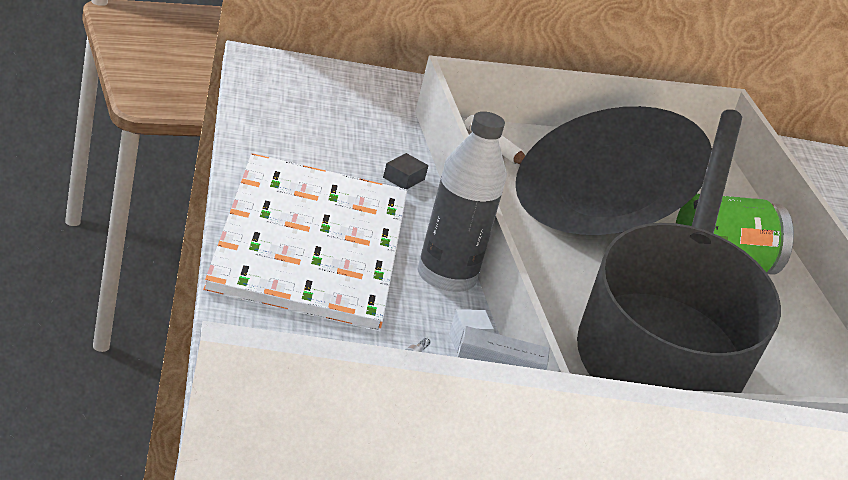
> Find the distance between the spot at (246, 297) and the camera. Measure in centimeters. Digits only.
150
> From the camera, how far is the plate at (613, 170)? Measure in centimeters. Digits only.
179
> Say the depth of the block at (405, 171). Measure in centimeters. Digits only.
173
